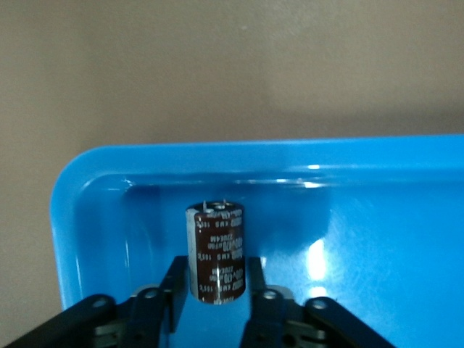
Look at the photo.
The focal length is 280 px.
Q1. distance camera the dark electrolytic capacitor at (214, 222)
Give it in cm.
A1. 12.7

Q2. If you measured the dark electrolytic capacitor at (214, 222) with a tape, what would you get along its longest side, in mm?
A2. 48

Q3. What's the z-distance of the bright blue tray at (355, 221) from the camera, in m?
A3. 0.149

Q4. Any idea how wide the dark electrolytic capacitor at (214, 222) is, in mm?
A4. 26

